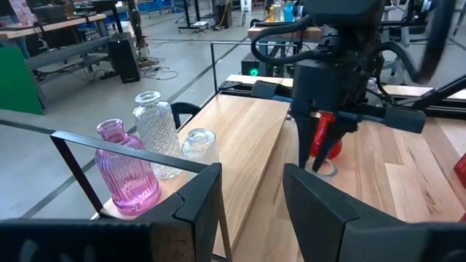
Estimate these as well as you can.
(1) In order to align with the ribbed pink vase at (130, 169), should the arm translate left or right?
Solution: Left.
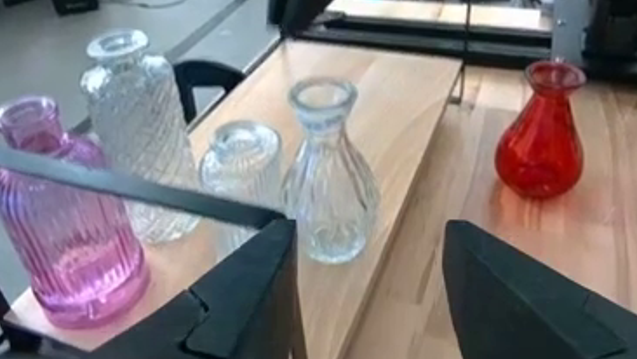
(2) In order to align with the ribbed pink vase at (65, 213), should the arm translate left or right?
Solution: Left.
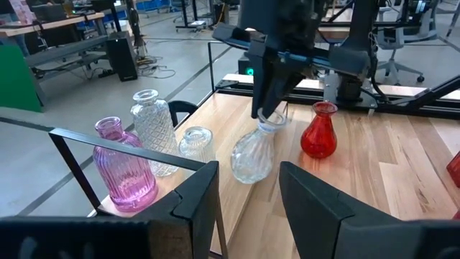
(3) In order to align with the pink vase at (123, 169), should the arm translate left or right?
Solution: Left.
